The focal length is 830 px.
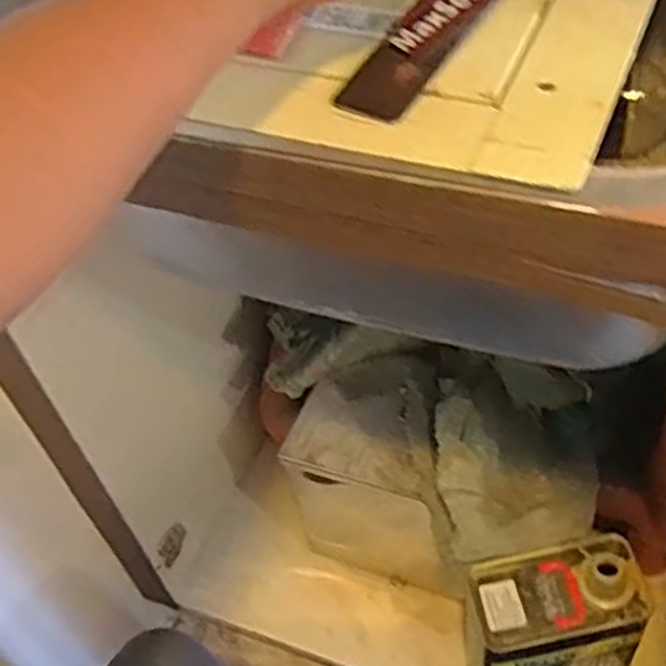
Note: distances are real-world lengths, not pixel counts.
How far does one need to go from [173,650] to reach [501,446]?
1.230 ft

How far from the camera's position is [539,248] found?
40.3 centimetres

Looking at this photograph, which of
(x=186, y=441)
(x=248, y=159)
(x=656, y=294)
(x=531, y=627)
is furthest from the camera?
(x=186, y=441)

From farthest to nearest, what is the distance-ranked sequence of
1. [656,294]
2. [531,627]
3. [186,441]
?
[186,441] > [531,627] > [656,294]

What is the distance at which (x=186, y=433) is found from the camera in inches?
41.83

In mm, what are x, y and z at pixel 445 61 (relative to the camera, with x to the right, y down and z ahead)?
(61, -147, 449)

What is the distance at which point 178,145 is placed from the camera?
1.398ft

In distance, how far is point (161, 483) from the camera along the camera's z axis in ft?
3.416

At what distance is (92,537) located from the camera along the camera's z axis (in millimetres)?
980

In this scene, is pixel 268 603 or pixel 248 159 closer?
pixel 248 159

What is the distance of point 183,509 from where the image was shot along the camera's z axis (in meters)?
1.082

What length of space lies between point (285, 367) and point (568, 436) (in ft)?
1.055

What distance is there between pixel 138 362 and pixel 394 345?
29.3cm

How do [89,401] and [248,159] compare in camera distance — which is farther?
[89,401]

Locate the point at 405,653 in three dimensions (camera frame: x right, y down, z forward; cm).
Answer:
(8.9, 39.0, 100.6)

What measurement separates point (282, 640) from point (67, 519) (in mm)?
311

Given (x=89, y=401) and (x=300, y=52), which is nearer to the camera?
(x=300, y=52)

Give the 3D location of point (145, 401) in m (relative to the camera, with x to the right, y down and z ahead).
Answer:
(-0.221, 0.081, 0.993)

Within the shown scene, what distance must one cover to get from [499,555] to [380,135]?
51.5 centimetres

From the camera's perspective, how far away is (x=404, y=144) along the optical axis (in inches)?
16.46

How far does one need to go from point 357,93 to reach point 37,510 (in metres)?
0.654

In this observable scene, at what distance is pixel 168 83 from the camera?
0.342 meters

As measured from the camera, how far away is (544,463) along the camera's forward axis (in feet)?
2.753
